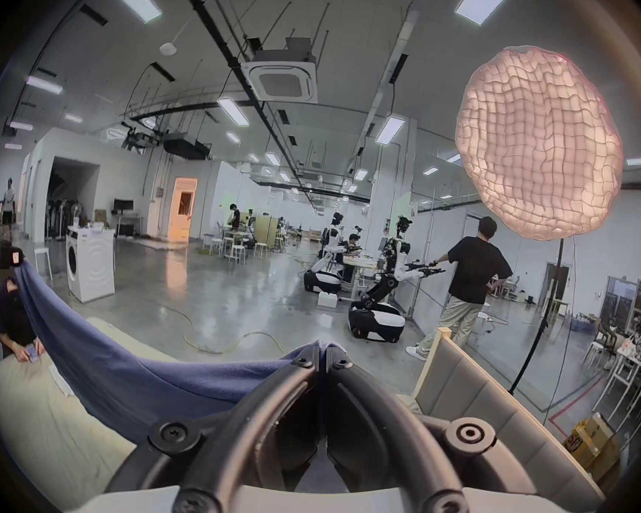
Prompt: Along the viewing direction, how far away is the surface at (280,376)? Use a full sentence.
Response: The picture puts the surface at (280,376) at a depth of 0.08 metres.

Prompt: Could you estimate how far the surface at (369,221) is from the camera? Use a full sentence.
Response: The camera is separated from the surface at (369,221) by 5.59 metres.

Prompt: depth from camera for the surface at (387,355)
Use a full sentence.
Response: The surface at (387,355) is at a depth of 2.05 metres.

